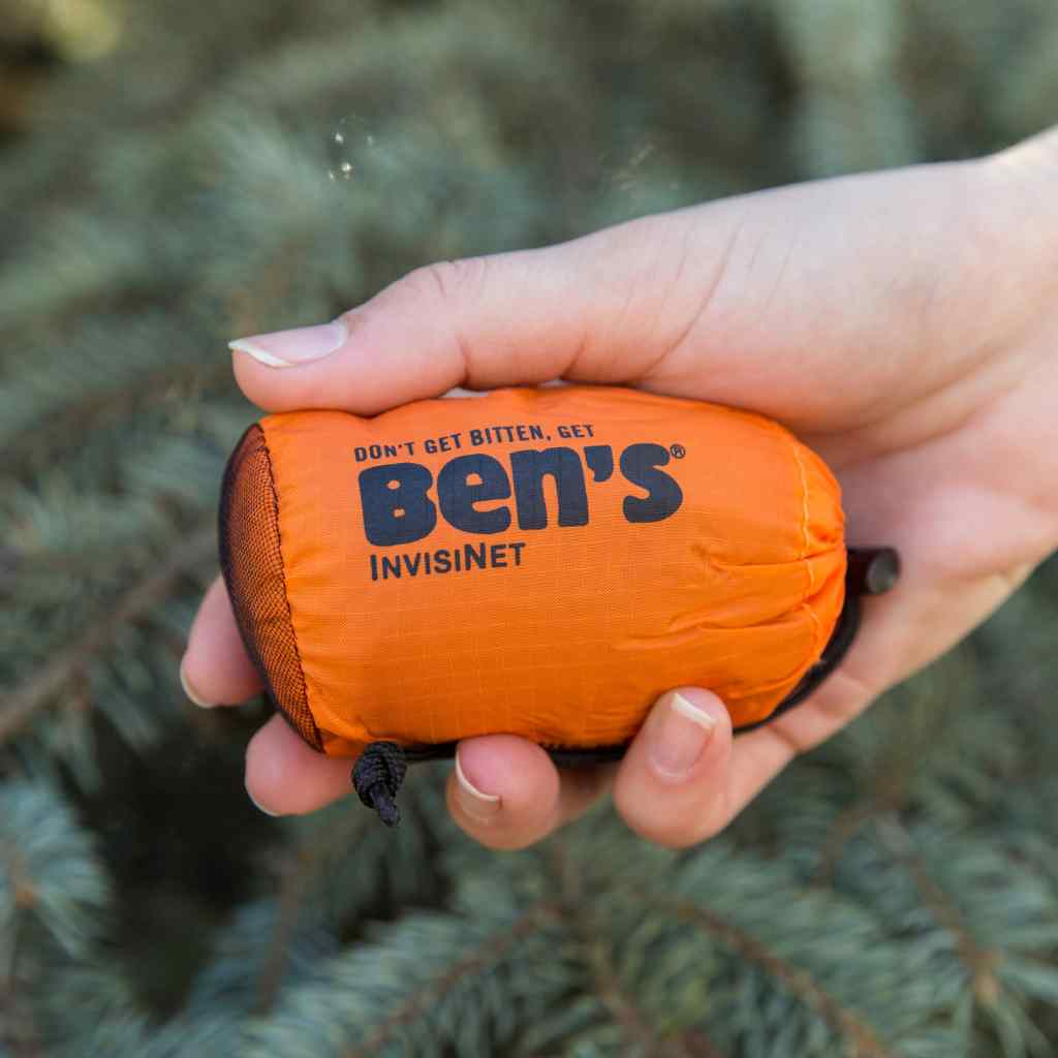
**Question:** Which is nearer in depth, the spot at column 707, row 313 or the compact pouch at column 532, row 571?
**Answer:** compact pouch at column 532, row 571

**Question:** what's the real distance the compact pouch at column 532, row 571 to the spot at column 585, row 192
In centimetres, please.
**Answer:** 15.7

**Question:** Let me know whether the spot at column 123, row 594 is farther from the camera than 20cm. True or false?
**Answer:** True

**Question:** Find the depth of the spot at column 585, row 192. In centimetres, please.
**Answer:** 41.1

**Question:** What distance is the spot at column 1036, row 753 from the camera at? In centimetres, please.
**Answer:** 37.5

